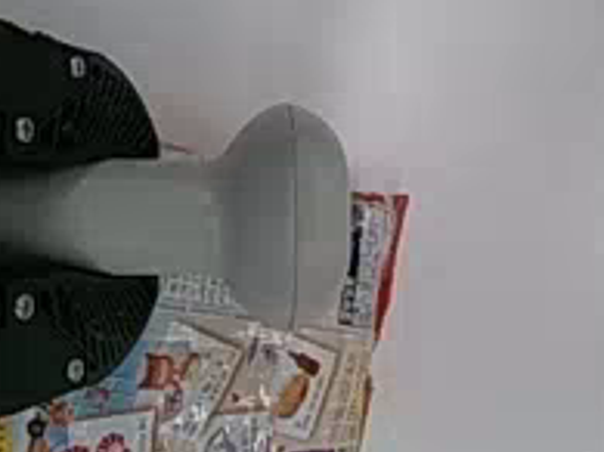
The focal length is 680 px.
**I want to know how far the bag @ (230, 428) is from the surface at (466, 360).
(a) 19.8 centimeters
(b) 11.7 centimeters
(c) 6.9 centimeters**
(a)

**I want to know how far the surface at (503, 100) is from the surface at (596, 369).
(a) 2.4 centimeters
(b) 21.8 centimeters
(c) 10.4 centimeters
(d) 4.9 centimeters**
(b)

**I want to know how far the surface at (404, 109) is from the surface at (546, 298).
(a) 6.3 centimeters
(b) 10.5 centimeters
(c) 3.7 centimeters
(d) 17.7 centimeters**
(d)

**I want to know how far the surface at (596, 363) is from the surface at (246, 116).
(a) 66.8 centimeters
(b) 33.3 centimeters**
(b)

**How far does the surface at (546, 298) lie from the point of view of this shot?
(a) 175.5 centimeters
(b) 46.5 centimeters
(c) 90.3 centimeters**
(b)

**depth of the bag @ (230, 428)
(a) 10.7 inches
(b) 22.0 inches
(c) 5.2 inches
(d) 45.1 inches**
(a)

